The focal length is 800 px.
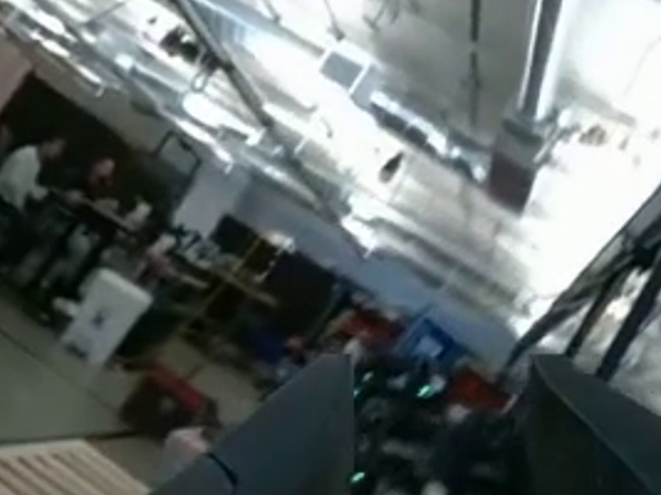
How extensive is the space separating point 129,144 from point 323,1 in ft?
5.77

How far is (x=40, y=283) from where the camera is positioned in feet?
17.81

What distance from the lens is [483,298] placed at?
523.2 centimetres

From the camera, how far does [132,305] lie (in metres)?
5.21

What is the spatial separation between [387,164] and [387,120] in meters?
0.30

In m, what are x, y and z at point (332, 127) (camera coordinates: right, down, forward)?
(0.025, -0.805, 5.403)

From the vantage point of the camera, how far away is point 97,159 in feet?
18.11

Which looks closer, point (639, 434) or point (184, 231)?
point (639, 434)

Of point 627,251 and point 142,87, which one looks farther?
point 142,87

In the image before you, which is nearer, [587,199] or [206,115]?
[587,199]

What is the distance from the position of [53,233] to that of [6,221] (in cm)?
32.9

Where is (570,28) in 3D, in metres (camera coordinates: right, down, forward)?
(1.049, -0.955, 3.435)

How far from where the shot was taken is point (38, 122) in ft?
18.29

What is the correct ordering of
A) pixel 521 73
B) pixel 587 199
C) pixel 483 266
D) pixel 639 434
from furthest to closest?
pixel 483 266
pixel 587 199
pixel 521 73
pixel 639 434

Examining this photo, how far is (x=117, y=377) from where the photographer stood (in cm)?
509.7

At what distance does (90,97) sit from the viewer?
18.409ft

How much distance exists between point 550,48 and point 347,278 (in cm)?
221.8

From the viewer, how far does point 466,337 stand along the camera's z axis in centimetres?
518.5

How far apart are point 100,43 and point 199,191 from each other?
1.21 meters

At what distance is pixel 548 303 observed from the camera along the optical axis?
16.933 feet

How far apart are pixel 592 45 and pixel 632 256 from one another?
95.0 centimetres

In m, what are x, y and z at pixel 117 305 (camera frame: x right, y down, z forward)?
(-1.354, 0.372, 5.223)

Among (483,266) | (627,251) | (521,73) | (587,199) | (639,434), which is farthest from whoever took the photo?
(483,266)
